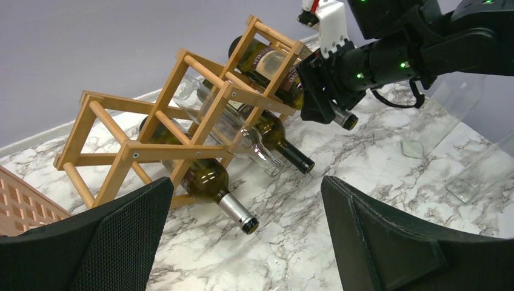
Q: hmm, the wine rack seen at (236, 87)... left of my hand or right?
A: left
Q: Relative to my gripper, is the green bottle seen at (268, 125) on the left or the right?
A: right
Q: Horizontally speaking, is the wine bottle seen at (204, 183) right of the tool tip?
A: no
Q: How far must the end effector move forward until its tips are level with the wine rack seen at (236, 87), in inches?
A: 8.7 inches
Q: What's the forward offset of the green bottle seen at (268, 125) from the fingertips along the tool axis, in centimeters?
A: 27.0 centimeters
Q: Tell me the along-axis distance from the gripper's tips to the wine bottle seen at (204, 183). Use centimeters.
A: 15.0 centimeters
